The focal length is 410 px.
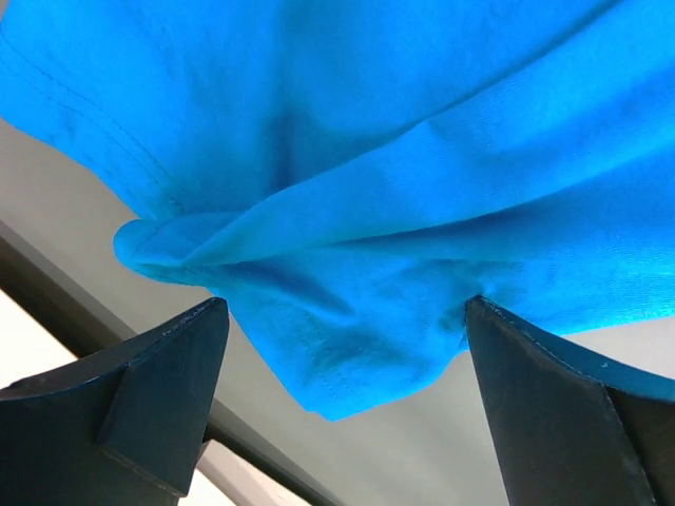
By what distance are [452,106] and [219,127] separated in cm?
7.2

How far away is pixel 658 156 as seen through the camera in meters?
0.104

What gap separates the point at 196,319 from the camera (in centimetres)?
12.0

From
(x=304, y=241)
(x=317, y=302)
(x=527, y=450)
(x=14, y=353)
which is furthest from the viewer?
(x=14, y=353)

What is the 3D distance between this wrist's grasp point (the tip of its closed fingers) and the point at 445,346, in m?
0.041

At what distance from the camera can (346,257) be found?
5.33 inches

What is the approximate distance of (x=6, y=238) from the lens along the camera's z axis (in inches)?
7.94

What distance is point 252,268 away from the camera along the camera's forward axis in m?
0.139

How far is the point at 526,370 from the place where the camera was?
0.098 m

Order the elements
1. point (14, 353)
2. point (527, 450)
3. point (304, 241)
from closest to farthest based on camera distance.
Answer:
point (527, 450), point (304, 241), point (14, 353)

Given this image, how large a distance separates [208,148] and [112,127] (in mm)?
38

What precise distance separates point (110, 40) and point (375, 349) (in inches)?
5.32

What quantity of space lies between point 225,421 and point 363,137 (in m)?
0.207

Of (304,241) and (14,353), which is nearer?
(304,241)

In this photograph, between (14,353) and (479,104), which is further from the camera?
(14,353)

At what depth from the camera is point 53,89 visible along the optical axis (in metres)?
0.135

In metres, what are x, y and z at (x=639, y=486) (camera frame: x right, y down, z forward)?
(0.046, 0.036, 0.064)

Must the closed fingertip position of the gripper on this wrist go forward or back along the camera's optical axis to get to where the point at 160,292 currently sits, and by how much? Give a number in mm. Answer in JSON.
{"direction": "forward", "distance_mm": 46}

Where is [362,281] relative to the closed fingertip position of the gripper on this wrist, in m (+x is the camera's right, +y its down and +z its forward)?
(0.006, -0.009, -0.008)

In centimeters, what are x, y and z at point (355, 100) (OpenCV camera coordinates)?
(0.4, -4.1, 11.1)

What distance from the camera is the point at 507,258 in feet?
0.394

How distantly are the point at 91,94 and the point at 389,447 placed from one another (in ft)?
0.692

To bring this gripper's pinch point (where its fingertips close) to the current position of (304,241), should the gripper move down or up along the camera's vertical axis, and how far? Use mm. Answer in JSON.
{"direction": "up", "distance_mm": 23}

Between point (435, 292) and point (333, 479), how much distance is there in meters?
0.180

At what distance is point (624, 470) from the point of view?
6.4 cm

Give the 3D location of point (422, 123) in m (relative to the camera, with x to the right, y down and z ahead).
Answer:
(0.021, -0.034, 0.107)
